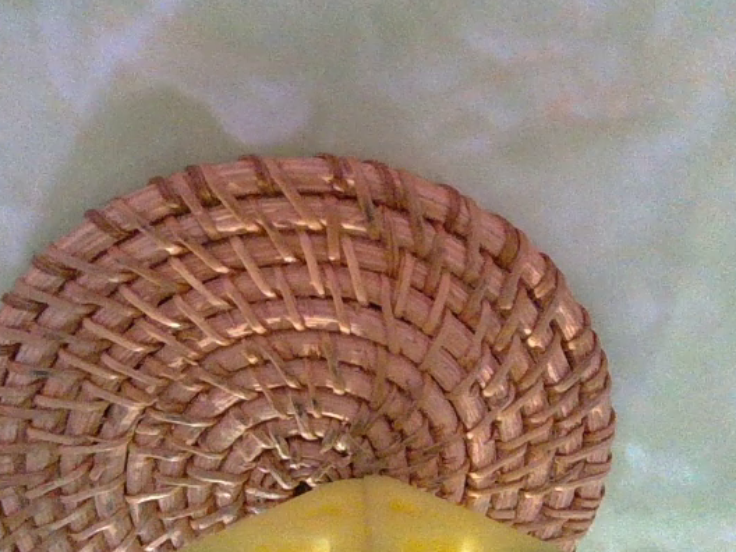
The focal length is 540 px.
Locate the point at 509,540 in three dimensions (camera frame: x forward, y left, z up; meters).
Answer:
(0.068, -0.018, -0.033)

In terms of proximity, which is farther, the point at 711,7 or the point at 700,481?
the point at 700,481

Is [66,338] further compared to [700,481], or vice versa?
[700,481]

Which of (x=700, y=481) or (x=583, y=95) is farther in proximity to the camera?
(x=700, y=481)

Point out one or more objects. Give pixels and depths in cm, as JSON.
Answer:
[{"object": "woven coaster", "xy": [280, 374], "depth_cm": 8.2}]

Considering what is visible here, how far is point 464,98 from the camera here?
0.077 m

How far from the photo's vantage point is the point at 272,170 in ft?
0.246

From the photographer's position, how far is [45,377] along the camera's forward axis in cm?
7.8

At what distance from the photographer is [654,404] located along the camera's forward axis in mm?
97

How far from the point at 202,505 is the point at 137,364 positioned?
0.028 meters

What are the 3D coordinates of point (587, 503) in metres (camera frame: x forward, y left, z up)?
(0.095, -0.039, -0.040)

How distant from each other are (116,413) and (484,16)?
78 mm

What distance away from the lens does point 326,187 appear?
76 millimetres

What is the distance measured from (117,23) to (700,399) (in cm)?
11.1

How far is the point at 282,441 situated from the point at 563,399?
0.045 metres

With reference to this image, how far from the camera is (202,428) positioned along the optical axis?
84 mm

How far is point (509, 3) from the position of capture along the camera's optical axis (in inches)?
2.92

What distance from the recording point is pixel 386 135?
7.8cm
